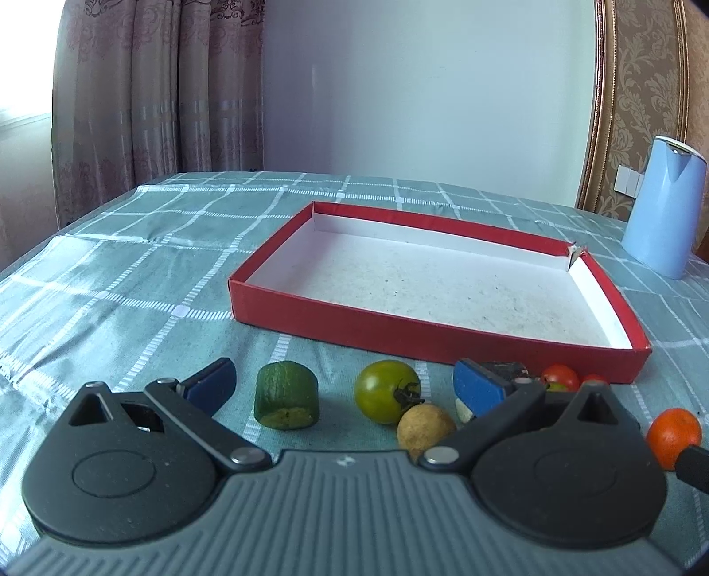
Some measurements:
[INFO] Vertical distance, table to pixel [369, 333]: 17 millimeters
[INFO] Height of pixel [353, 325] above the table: 21 millimeters
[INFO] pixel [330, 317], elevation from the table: 24 millimeters
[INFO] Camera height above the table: 148 millimeters
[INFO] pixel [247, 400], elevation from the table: 0 millimeters
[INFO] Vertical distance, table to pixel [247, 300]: 23 millimeters
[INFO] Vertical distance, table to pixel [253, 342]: 0 millimeters
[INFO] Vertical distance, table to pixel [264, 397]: 20 millimeters
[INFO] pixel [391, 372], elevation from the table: 29 millimeters
